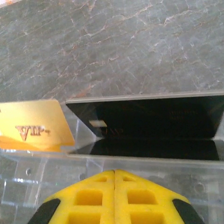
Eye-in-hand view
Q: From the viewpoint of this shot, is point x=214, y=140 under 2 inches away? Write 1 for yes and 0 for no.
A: 0
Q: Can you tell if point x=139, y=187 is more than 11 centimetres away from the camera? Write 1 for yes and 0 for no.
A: 0
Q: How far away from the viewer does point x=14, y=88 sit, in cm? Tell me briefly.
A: The camera is separated from point x=14, y=88 by 31 centimetres.
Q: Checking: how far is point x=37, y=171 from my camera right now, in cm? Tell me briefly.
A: Point x=37, y=171 is at a depth of 23 centimetres.
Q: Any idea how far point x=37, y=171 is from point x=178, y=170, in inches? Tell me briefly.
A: Measured point to point, point x=37, y=171 and point x=178, y=170 are 7 inches apart.
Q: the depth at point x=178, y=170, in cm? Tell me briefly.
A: From the viewpoint of this photo, point x=178, y=170 is 18 centimetres away.
